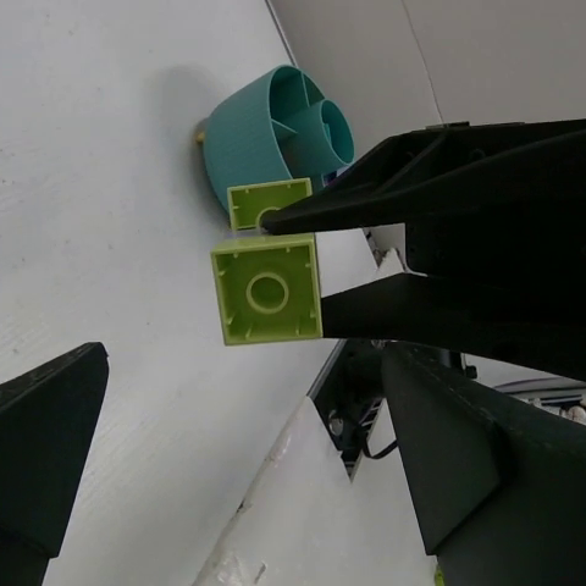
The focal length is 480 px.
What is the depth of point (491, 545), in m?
0.078
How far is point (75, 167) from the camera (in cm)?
34.3
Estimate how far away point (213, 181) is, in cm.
43.7
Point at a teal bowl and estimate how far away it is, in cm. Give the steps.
Position in the image: (244, 128)
Edge pixels: (210, 183), (335, 104)
Size in pixels = sqrt((335 - 210)^2 + (183 - 104)^2) = 148 px
Real size: about 13.6 cm
Distance from the camera = focal length * real size / size in pixels = 480 * 13.6 / 148 = 44.1 cm
